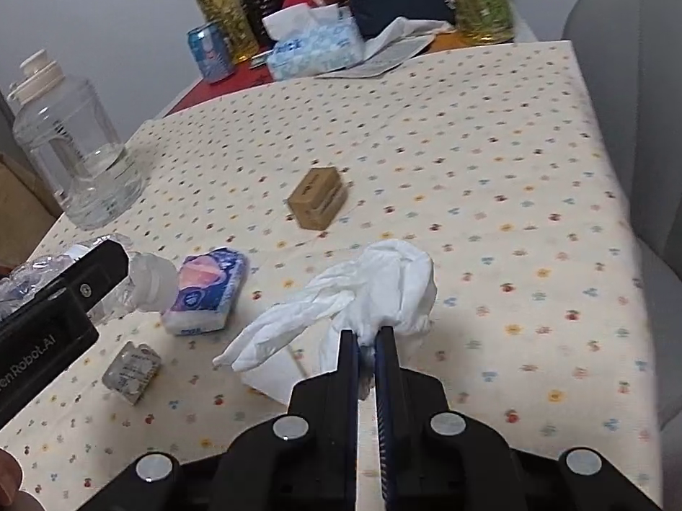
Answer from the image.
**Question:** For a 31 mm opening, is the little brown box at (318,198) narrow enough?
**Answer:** no

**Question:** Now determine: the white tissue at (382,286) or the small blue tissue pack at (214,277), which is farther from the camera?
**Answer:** That's the small blue tissue pack.

